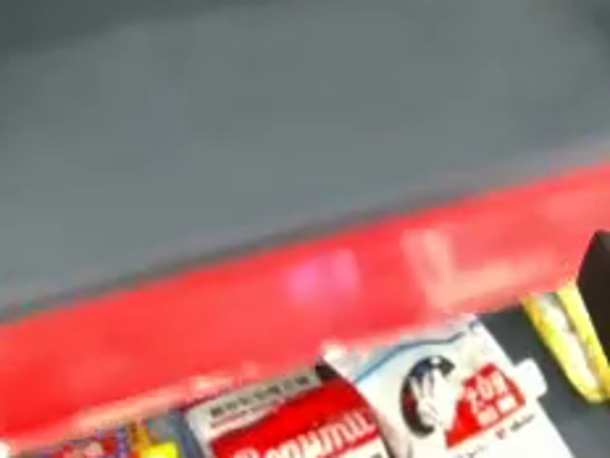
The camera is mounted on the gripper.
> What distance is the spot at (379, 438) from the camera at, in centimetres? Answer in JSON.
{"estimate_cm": 64.2}
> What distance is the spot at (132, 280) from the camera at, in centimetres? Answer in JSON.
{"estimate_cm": 25.7}
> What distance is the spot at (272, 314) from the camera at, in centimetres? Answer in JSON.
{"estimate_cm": 27.3}
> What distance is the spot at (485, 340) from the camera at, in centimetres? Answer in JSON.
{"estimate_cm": 71.9}
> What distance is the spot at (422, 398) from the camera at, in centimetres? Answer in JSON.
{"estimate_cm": 67.7}
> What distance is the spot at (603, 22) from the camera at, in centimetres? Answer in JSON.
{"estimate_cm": 38.0}
